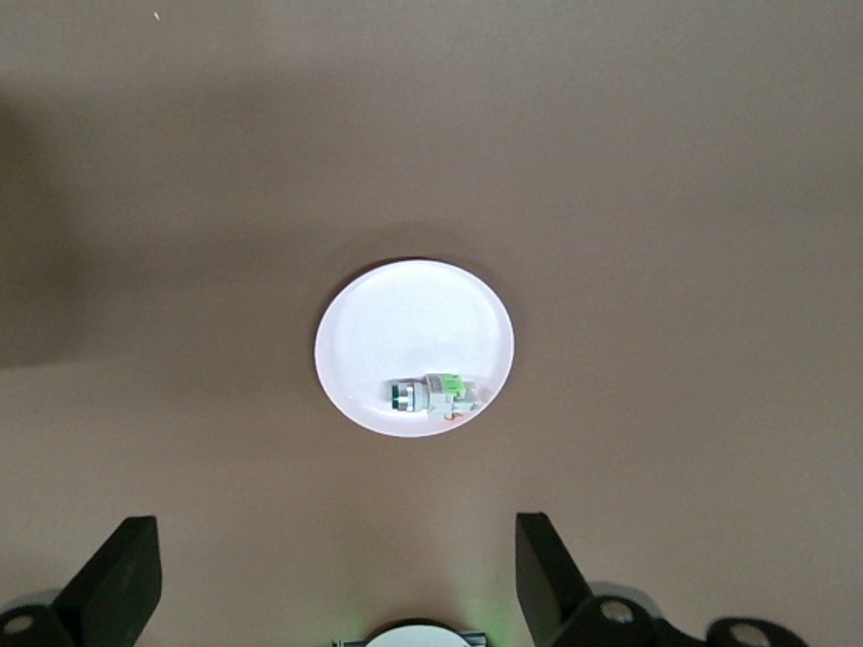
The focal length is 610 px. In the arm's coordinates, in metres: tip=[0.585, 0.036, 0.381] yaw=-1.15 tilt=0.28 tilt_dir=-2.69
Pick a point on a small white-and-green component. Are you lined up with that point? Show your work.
Small white-and-green component: at (444, 396)
Spot straight below the gripper: (355, 199)
Error right in the picture ≈ 0.081 m
Error up in the picture ≈ -0.184 m
Picture right, in the arm's axes = (cos(yaw), sin(yaw)) = (cos(-1.15), sin(-1.15)) = (0.408, -0.913)
Picture up, in the arm's axes = (-sin(yaw), cos(yaw)) = (0.913, 0.408)
Move = error right * picture right + error up * picture up = 0.081 * (0.408, -0.913) + (-0.184) * (0.913, 0.408) = (-0.135, -0.149) m
New position = tip + move = (0.585, 0.036) + (-0.135, -0.149) = (0.450, -0.113) m
Distance to move = sqrt((-0.135)^2 + (-0.149)^2) = 0.201 m
Lined up (within 0.02 m)? 0.201 >= 0.02, so no
